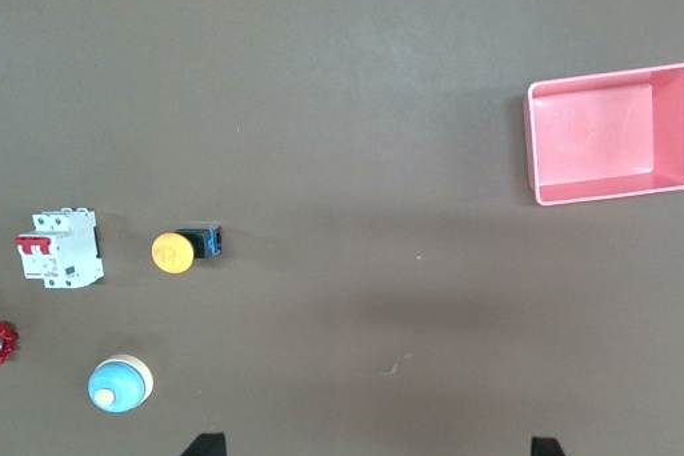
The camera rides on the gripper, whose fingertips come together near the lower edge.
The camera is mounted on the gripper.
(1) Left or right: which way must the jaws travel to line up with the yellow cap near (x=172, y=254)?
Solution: Left
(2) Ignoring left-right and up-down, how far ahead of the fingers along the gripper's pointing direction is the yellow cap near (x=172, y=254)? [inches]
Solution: 12.9 in
